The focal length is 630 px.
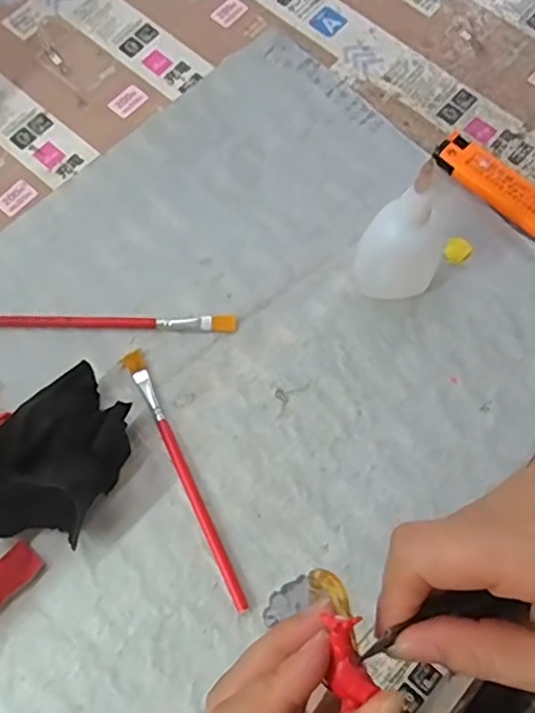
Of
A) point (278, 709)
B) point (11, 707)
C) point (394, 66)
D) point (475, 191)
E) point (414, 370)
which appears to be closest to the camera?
point (278, 709)

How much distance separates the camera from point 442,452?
33.3cm

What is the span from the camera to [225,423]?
34.1 centimetres

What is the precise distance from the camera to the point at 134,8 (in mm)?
447

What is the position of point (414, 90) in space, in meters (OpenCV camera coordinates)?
(0.095, -0.170, 0.420)

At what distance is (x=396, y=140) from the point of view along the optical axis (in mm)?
405

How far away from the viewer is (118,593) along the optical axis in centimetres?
30.9

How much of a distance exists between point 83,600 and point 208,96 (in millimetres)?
314

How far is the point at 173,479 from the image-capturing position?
33.1 centimetres

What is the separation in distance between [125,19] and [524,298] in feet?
1.044

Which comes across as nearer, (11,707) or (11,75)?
(11,707)

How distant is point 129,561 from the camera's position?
0.315 m

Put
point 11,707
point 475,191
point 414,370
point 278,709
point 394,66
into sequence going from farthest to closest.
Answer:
point 394,66, point 475,191, point 414,370, point 11,707, point 278,709

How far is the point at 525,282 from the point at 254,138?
0.614 ft

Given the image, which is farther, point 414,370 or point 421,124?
point 421,124

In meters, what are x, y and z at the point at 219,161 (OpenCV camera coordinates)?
(-0.029, -0.119, 0.402)

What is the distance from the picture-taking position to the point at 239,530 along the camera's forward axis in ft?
1.053

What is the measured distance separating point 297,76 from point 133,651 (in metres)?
0.359

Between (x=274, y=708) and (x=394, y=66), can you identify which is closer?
(x=274, y=708)

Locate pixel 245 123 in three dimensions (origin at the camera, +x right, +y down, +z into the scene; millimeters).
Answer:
(-14, -145, 411)

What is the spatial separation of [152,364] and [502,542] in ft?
0.752

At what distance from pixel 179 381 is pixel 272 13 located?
263mm

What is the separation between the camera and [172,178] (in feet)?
1.306
